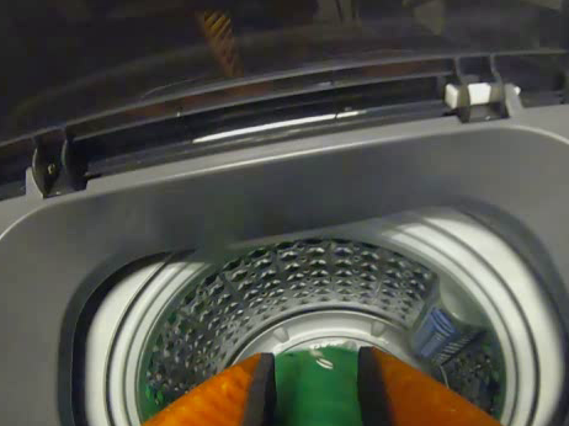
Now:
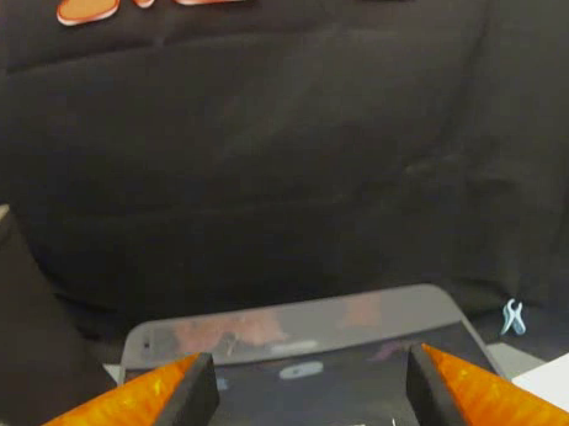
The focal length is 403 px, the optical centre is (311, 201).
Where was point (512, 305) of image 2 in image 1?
hidden
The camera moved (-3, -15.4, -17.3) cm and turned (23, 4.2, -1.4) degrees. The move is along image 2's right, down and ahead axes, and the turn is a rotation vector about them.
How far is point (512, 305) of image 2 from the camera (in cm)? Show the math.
Same point in image 1: hidden, so can't triangulate
Depth ~ 114.4 cm
